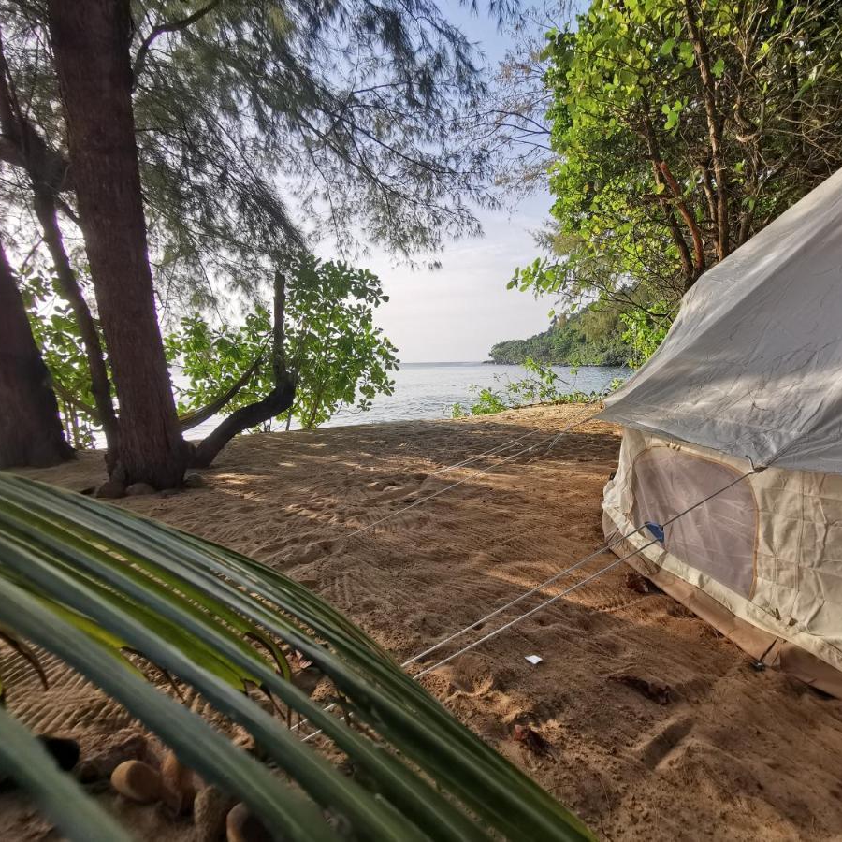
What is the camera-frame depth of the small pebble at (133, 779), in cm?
101.2
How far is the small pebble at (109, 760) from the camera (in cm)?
112.0
